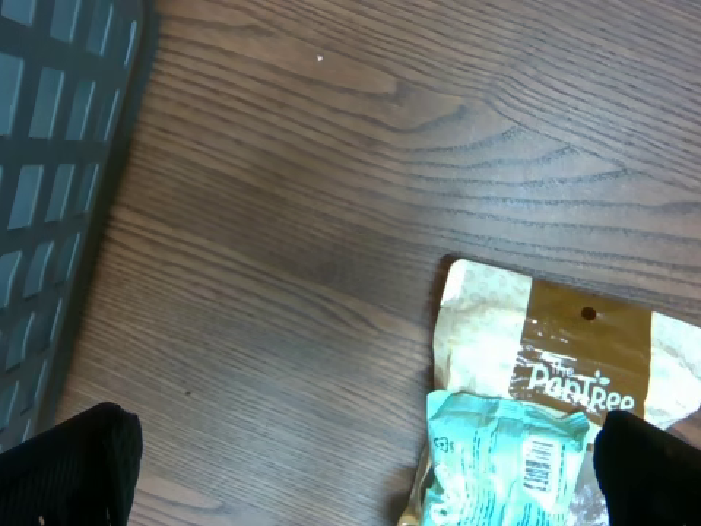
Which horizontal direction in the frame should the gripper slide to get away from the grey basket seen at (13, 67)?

right

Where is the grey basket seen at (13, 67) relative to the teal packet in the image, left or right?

left

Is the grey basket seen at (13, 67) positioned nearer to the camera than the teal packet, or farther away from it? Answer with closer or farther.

closer

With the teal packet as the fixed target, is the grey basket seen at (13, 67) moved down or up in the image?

down

